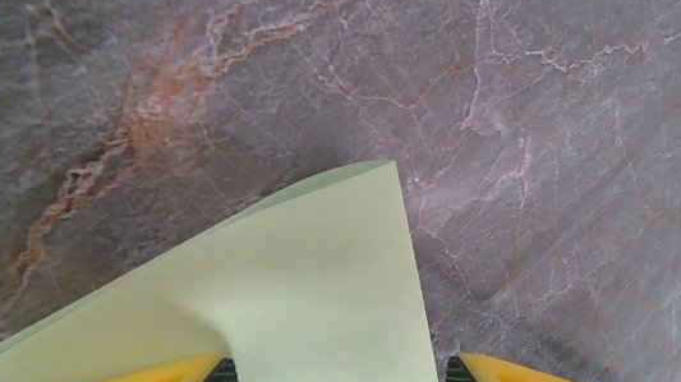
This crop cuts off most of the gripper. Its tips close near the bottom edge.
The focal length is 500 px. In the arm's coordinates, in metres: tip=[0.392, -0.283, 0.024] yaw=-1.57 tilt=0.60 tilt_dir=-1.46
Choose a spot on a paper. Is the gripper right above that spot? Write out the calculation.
Paper: at (313, 304)
Where the gripper would land: (313, 349)
Offset right in the picture ≈ 0.001 m
Offset up in the picture ≈ 0.011 m
Picture right, in the arm's axes = (cos(yaw), sin(yaw)) = (cos(-1.57), sin(-1.57)) = (0.001, -1.000)
Picture up, in the arm's axes = (-sin(yaw), cos(yaw)) = (1.000, 0.001)
Move = offset right × picture right + offset up × picture up = 0.001 × (0.001, -1.000) + 0.011 × (1.000, 0.001) = (0.011, -0.001) m
Target = tip + move = (0.392, -0.283) + (0.011, -0.001) = (0.403, -0.284) m
Length of the move = √(0.011² + (-0.001)²) = 0.011 m
Lined up (within 0.02 m)? 0.011 < 0.02, so yes
